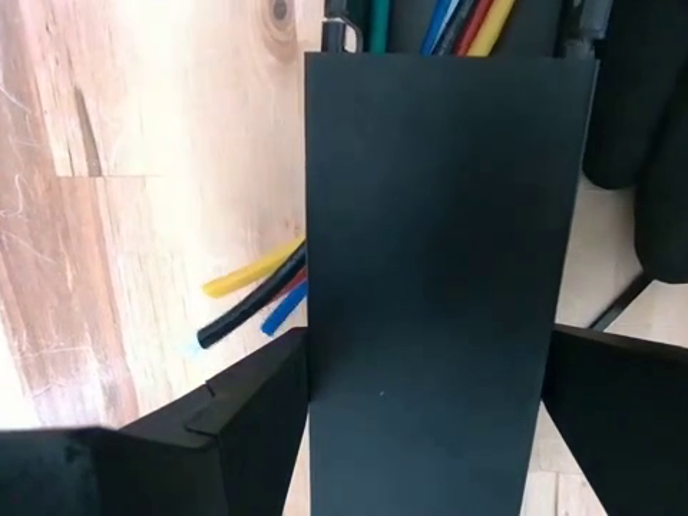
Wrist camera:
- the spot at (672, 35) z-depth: 9.8cm
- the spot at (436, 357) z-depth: 8.9cm
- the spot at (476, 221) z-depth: 8.0cm
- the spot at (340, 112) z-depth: 7.9cm
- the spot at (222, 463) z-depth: 5.6cm
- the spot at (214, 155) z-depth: 14.6cm
